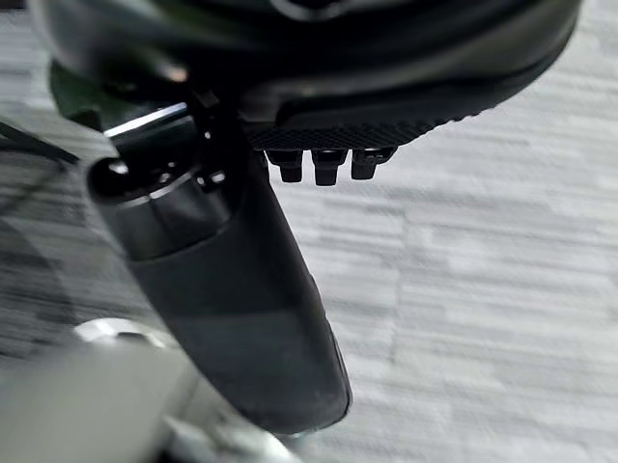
(1) Out of pixel 277,380 and pixel 404,207, which one is the farther away?
Solution: Pixel 404,207
(2) Give me the range from the camera to pixel 281,106. In centimeters, please.
Solution: Approximately 6.1 cm
(3) Camera distance of pixel 405,416? In centimeters, please.
Solution: Approximately 58.4 cm
(4) Pixel 568,382 — depth? In centimeters, please.
Solution: Approximately 57.9 cm
(5) Can you tell if pixel 372,413 is more than 29 cm away from the camera? Answer yes or no.
Solution: Yes
(6) How far away does pixel 299,196 sit from the point where this was shot? In centimeters, please.
Solution: Approximately 65.3 cm
(7) Report the point-to-point distance between pixel 372,413 and pixel 405,416. In centimeters, please.
Solution: Approximately 6.6 cm
